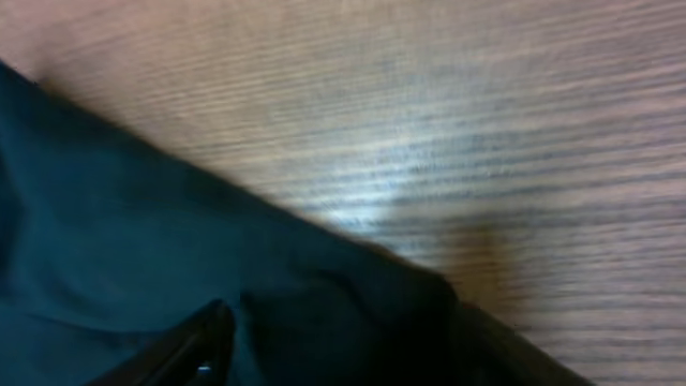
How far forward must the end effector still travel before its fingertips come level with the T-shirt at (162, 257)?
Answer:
3.7cm
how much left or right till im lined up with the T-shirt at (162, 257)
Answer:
Left by 6.8cm
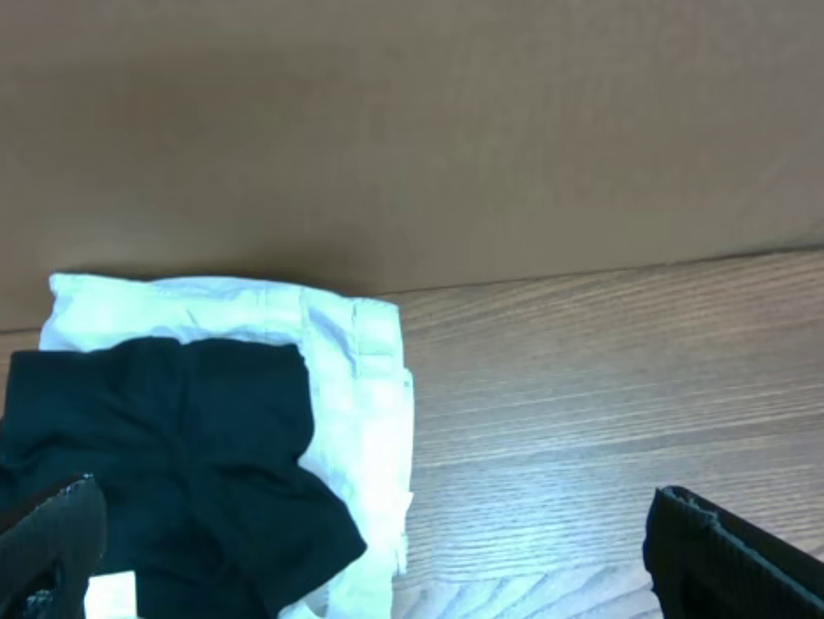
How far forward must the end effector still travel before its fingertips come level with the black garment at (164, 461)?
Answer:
21.2cm
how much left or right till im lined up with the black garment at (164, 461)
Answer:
Left by 13.7cm
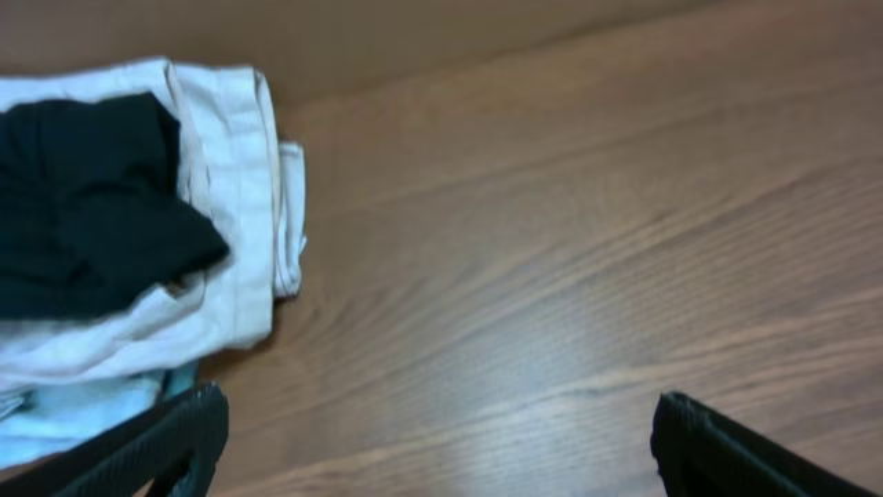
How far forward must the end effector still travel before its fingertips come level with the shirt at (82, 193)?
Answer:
22.1cm
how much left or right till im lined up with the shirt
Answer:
Left by 24.9cm
